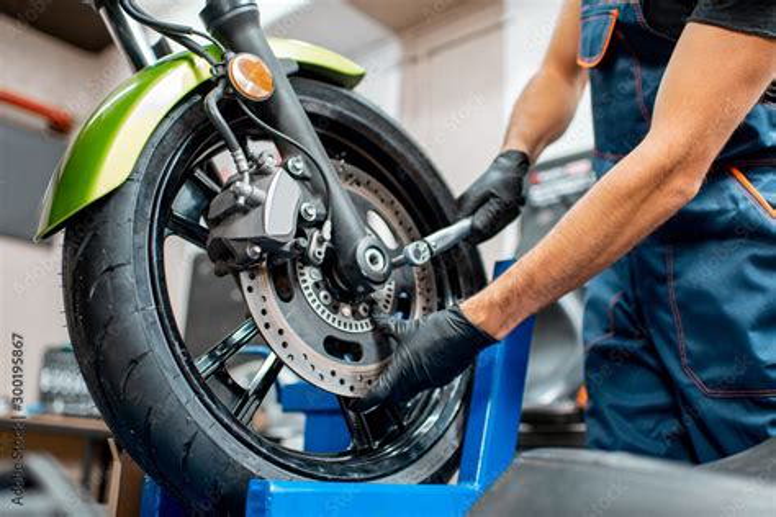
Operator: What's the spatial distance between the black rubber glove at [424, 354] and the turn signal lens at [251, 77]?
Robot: 37 cm
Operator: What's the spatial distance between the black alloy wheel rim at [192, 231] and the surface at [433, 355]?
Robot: 32 cm
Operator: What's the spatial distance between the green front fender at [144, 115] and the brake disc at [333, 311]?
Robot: 31 cm
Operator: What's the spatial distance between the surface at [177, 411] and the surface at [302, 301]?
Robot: 21 cm
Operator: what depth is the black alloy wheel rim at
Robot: 126 cm
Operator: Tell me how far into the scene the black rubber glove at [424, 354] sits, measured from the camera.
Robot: 122 cm
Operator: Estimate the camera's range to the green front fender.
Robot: 117 cm
